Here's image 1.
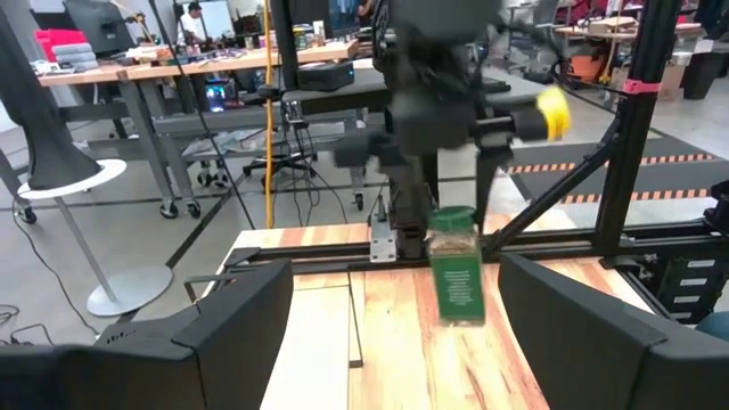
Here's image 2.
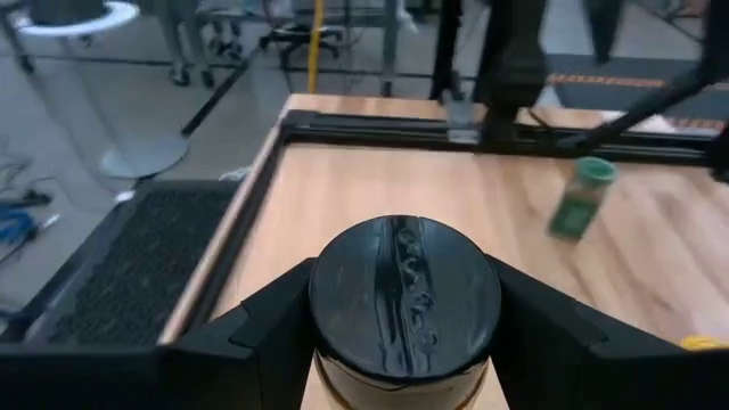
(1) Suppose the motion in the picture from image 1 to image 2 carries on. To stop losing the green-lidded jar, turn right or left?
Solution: Right.
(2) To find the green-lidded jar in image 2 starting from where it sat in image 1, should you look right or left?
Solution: Right.
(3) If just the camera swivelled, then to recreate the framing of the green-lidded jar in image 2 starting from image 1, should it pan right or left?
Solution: Left.
